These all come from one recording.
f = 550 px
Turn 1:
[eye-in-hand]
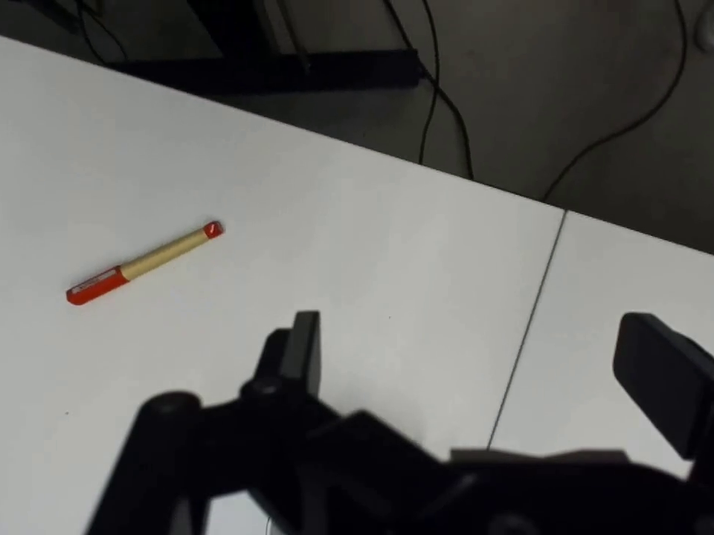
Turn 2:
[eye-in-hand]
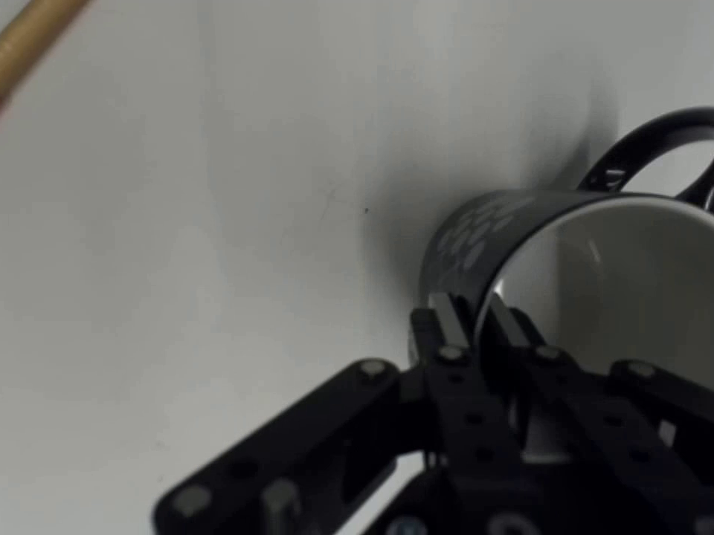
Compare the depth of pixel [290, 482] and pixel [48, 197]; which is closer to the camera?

Pixel [290, 482]

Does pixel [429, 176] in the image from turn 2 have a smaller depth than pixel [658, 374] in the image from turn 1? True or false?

False

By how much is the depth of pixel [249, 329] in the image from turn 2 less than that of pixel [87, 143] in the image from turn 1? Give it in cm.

20.2 centimetres

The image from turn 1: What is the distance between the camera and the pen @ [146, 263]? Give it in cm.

43.4 centimetres

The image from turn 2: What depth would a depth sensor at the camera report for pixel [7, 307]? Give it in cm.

23.2 centimetres

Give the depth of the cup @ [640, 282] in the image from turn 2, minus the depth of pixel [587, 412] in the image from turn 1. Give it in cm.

-25.1 centimetres

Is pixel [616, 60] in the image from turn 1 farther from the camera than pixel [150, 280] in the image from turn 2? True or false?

True

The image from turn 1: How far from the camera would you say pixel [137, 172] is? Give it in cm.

44.0 centimetres

